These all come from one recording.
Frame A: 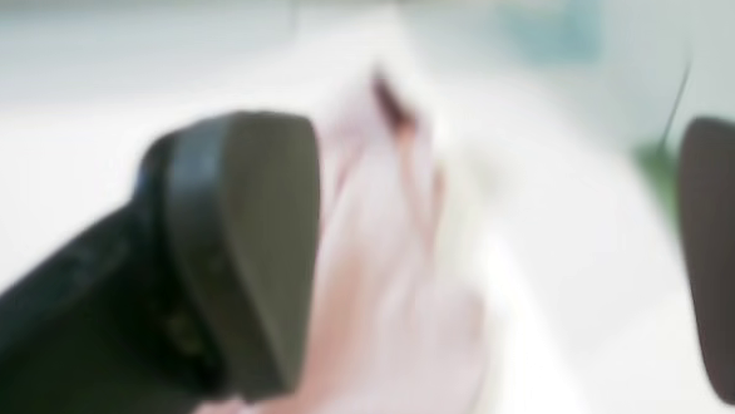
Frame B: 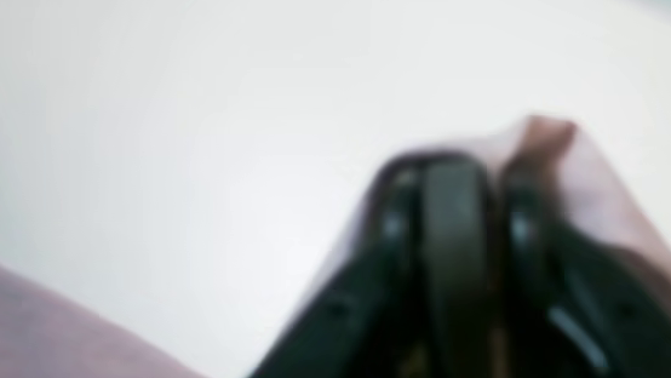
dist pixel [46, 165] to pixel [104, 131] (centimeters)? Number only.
2.8

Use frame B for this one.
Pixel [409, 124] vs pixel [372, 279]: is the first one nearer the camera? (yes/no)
No

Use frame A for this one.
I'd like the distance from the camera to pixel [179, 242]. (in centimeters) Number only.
8.2

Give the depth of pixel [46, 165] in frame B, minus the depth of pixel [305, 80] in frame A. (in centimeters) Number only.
-23.1

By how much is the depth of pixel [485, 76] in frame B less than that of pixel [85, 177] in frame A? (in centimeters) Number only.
18.0

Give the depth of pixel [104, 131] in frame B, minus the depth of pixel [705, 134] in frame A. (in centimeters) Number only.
24.3

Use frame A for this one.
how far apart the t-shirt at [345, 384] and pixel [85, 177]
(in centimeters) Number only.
23.5

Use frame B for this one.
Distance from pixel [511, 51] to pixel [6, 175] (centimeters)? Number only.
23.5

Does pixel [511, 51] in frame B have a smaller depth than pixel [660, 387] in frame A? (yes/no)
Yes

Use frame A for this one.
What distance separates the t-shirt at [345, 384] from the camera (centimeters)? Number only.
38.3

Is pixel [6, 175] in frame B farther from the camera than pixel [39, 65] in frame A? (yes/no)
No

